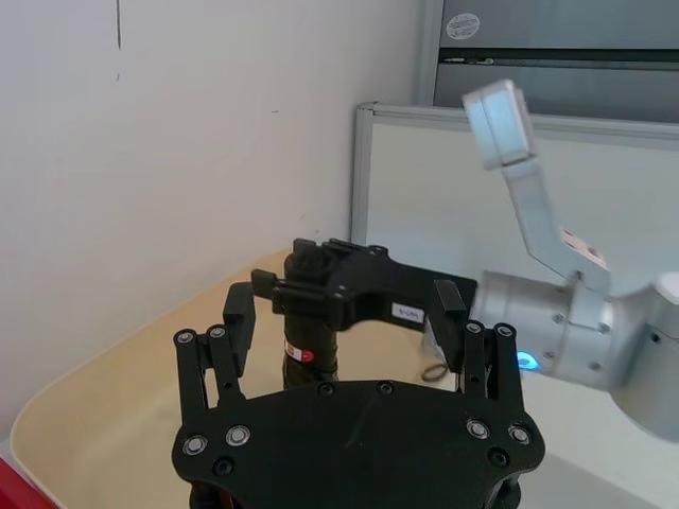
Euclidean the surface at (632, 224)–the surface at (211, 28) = 0.622 m.
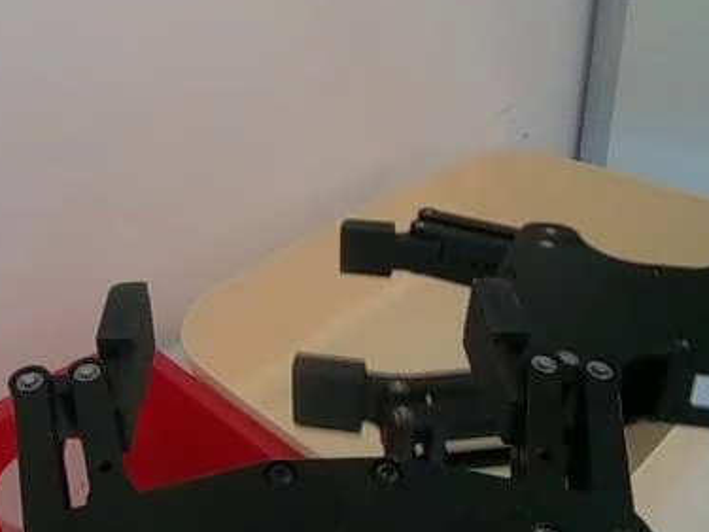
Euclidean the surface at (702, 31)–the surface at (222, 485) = 0.773 m.
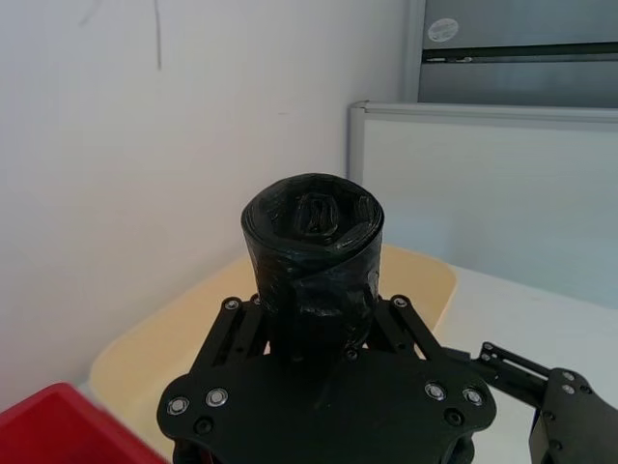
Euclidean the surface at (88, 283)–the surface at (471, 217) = 0.638 m.
